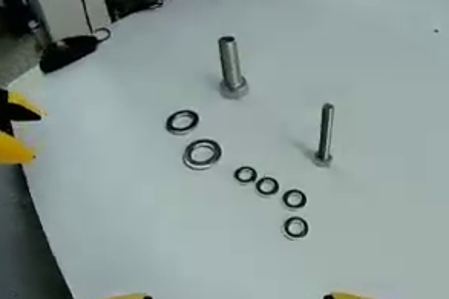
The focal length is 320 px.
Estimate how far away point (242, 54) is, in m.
0.41
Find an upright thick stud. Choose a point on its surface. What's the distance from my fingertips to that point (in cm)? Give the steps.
Where the fingertips would meet: pixel (250, 287), depth ≈ 12.8 cm
Upright thick stud: pixel (232, 66), depth ≈ 32.7 cm
Ahead = object depth - fingertip depth = 32.7 - 12.8 = 19.9 cm
Right of the fingertips ≈ -0.3 cm
Down from the fingertips ≈ -14.7 cm
Straight-line distance = sqrt(ahead^2 + right^2 + down^2) = sqrt(19.9^2 + (-0.3)^2 + (-14.7)^2) = 24.7 cm
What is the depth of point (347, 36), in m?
0.42
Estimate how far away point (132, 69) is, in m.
0.43
